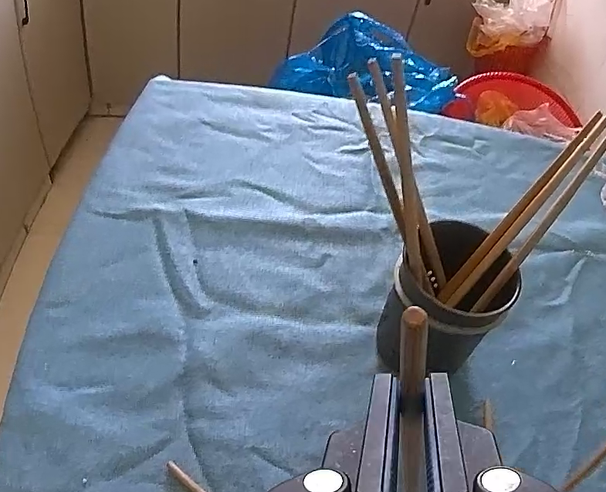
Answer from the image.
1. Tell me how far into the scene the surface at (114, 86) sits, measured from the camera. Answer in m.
It's 1.583 m away.
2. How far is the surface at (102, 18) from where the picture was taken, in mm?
Approximately 1364 mm.
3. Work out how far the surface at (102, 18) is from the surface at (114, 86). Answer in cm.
Around 28.0 cm.
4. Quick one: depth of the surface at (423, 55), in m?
I'd estimate 1.425 m.
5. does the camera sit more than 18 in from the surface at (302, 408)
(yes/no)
No.
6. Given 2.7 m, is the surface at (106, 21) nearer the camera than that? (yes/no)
Yes.
